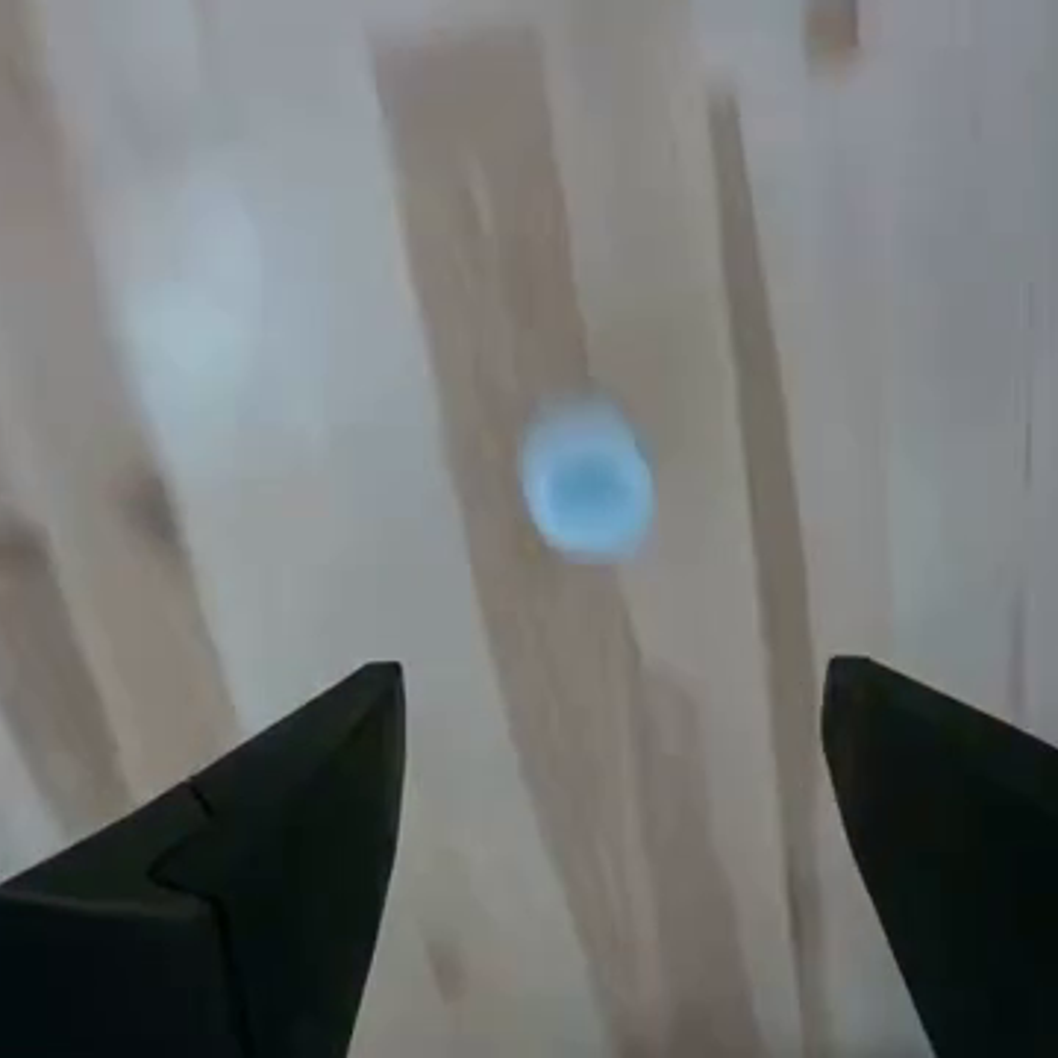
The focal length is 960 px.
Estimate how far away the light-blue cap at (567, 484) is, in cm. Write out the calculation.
Real size ≈ 3.1 cm
Edges: (523, 495), (647, 467)
Size in pixels = √((647 − 523)² + (495 − 467)²) = 127 px
Distance from the camera = focal length × real size ÷ size in pixels = 960 × 3.1 ÷ 127 = 23.4 cm
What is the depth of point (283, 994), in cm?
6.9
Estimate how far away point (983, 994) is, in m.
0.076
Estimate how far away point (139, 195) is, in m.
0.270
